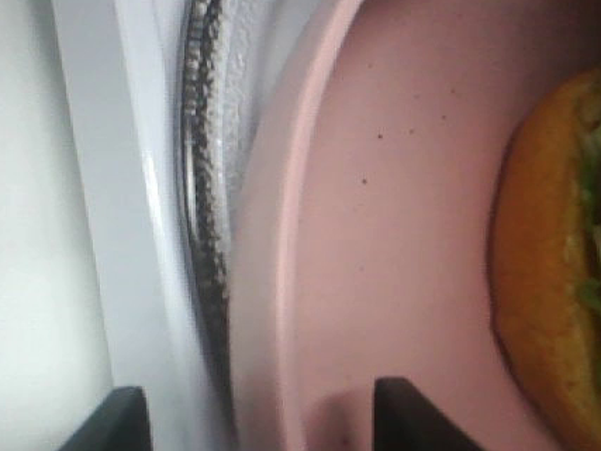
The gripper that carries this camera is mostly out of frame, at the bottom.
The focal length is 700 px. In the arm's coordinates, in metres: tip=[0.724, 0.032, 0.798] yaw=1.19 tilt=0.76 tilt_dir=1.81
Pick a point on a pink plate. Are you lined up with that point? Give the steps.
Pink plate: pixel (414, 75)
Going straight down, the gripper lands at: (224, 424)
Error right in the picture: about 0.058 m
Error up in the picture: about 0.076 m
Picture right, in the arm's axes = (cos(yaw), sin(yaw)) = (cos(1.19), sin(1.19)) = (0.372, 0.928)
Picture up, in the arm's axes = (-sin(yaw), cos(yaw)) = (-0.928, 0.372)
Move = error right * picture right + error up * picture up = 0.058 * (0.372, 0.928) + 0.076 * (-0.928, 0.372) = (-0.049, 0.082) m
New position = tip + move = (0.724, 0.032) + (-0.049, 0.082) = (0.675, 0.114) m
Length of the move = sqrt((-0.049)^2 + 0.082^2) = 0.096 m
Lined up (within 0.02 m)? 0.096 >= 0.02, so no
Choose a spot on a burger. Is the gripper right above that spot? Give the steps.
Burger: pixel (596, 265)
Going straight down, the gripper lands at: (224, 424)
Error right in the picture: about 0.075 m
Error up in the picture: about 0.030 m
Picture right, in the arm's axes = (cos(yaw), sin(yaw)) = (cos(1.19), sin(1.19)) = (0.372, 0.928)
Picture up, in the arm's axes = (-sin(yaw), cos(yaw)) = (-0.928, 0.372)
Move = error right * picture right + error up * picture up = 0.075 * (0.372, 0.928) + 0.030 * (-0.928, 0.372) = (0.000, 0.081) m
New position = tip + move = (0.724, 0.032) + (0.000, 0.081) = (0.724, 0.113) m
Length of the move = sqrt(0.000^2 + 0.081^2) = 0.081 m
Lined up (within 0.02 m)? 0.081 >= 0.02, so no
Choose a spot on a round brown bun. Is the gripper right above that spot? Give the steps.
Round brown bun: pixel (549, 333)
Going straight down, the gripper lands at: (224, 424)
Error right in the picture: about 0.073 m
Error up in the picture: about 0.015 m
Picture right, in the arm's axes = (cos(yaw), sin(yaw)) = (cos(1.19), sin(1.19)) = (0.372, 0.928)
Picture up, in the arm's axes = (-sin(yaw), cos(yaw)) = (-0.928, 0.372)
Move = error right * picture right + error up * picture up = 0.073 * (0.372, 0.928) + 0.015 * (-0.928, 0.372) = (0.013, 0.073) m
New position = tip + move = (0.724, 0.032) + (0.013, 0.073) = (0.737, 0.105) m
Length of the move = sqrt(0.013^2 + 0.073^2) = 0.074 m
Lined up (within 0.02 m)? 0.074 >= 0.02, so no
